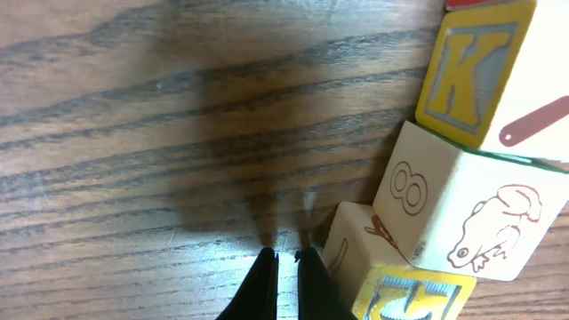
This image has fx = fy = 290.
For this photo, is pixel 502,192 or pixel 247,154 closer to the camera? Pixel 502,192.
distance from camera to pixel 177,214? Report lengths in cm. 9.3 cm.
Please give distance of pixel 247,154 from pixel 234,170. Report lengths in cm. 0.7 cm.
